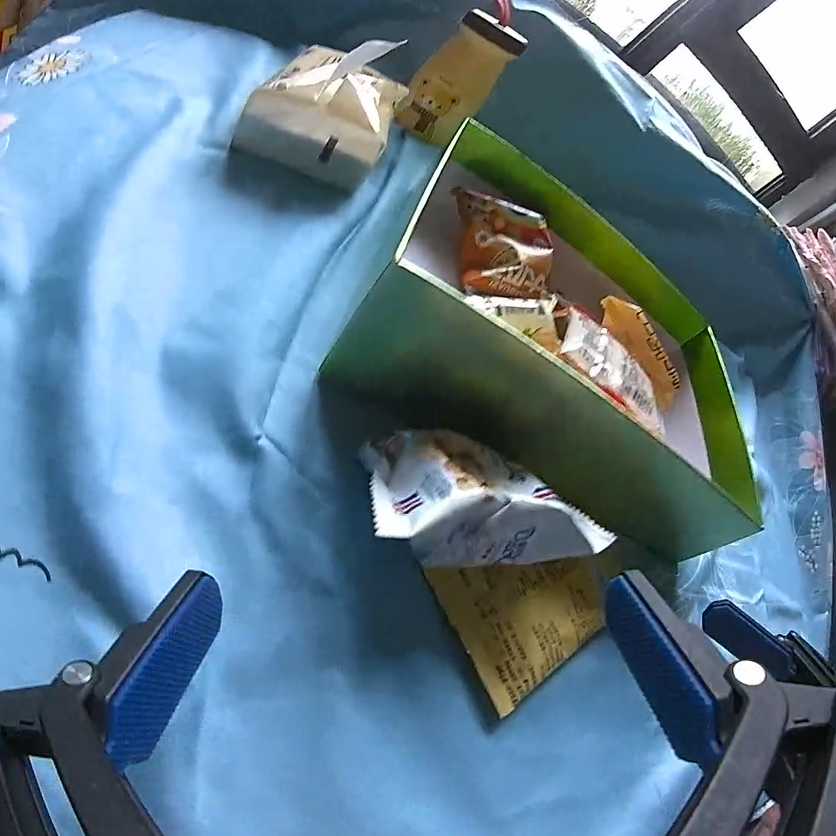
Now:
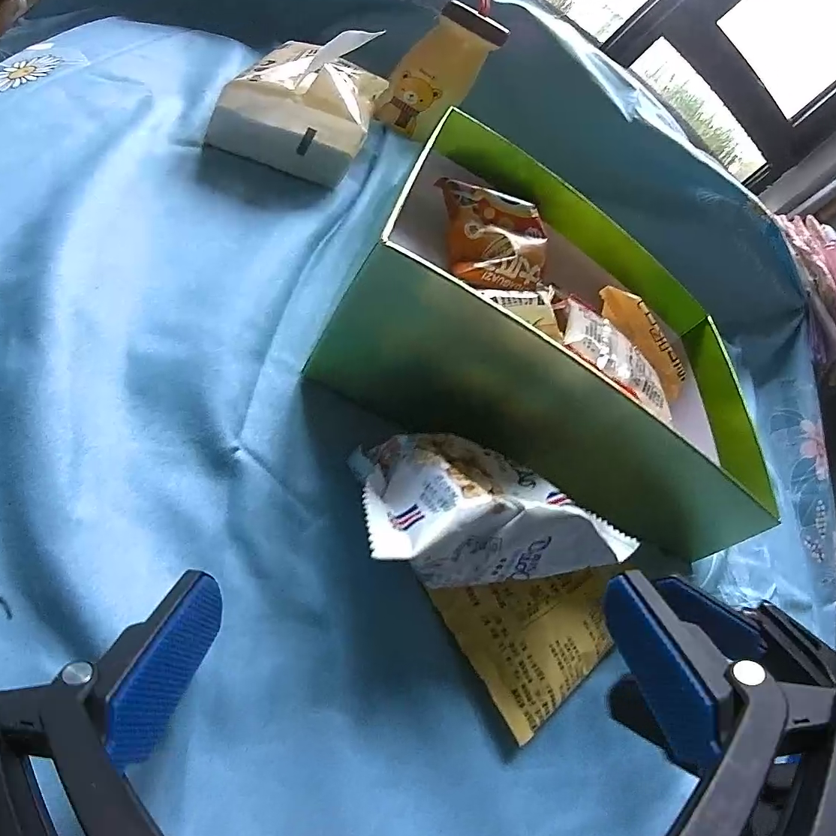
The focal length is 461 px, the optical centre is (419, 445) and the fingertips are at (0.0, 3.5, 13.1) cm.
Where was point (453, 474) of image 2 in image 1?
[450, 468]
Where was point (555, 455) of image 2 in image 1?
[546, 455]
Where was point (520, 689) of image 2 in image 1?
[504, 665]
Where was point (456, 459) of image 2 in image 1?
[454, 454]
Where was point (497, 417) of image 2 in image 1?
[493, 418]
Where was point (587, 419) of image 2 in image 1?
[579, 424]
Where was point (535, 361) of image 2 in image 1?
[531, 370]
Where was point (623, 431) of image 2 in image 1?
[613, 438]
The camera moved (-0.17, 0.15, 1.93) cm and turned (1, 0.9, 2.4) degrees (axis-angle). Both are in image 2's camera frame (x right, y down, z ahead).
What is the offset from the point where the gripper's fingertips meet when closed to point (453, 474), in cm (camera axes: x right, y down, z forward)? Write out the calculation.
Same point in image 1: (450, 468)
Lens distortion: small
Corrected for the turn = (450, 468) rotated by (-1, -0.9, -2.4) degrees = (444, 475)
Parallax in x = 444 - 453 = -9 px, too small to triangulate
Estimated depth: about 13.2 cm
Right of the camera = (x - centre x) * depth / focal length = (453 - 419) * 13.2 / 461 = 1.0 cm
Down from the camera = (y - centre y) * depth / focal length = (474 - 445) * 13.2 / 461 = 0.8 cm
From the fingertips = (right, down, depth) - fingertips = (1.0, 0.8, 13.2) - (0.0, 3.5, 13.1) = (1.0, -2.7, 0.1) cm
Between the fingers? no
